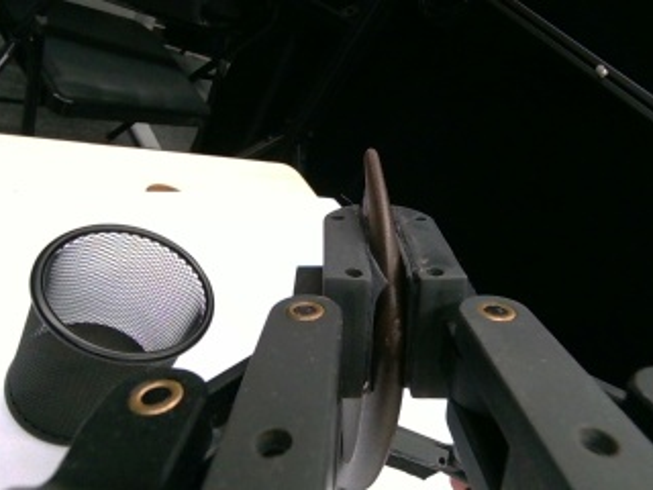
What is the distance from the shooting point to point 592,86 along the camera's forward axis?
996 mm

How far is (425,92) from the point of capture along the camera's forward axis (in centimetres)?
127.1

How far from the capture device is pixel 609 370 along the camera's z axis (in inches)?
40.68

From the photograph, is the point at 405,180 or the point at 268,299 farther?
the point at 405,180

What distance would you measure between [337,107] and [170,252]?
1274 millimetres

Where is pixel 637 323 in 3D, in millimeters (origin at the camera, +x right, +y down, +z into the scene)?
(721, 182, 989)

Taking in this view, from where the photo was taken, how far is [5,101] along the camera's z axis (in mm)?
1093

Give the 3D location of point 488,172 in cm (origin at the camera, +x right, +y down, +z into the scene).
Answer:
(44.2, -19.7, 118.4)

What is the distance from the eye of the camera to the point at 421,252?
94 mm

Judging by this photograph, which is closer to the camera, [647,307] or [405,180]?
[647,307]

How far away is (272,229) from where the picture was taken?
20.44 inches

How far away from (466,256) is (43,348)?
3.801 feet

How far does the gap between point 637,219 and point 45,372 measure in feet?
3.716

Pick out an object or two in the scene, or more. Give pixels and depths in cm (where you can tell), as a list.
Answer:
- comb (380, 235): 9.9 cm
- mesh cup (111, 315)

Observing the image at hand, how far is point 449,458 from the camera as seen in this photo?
0.607 ft

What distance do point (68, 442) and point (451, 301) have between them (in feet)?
0.873

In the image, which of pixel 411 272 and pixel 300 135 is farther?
pixel 300 135

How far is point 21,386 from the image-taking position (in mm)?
242
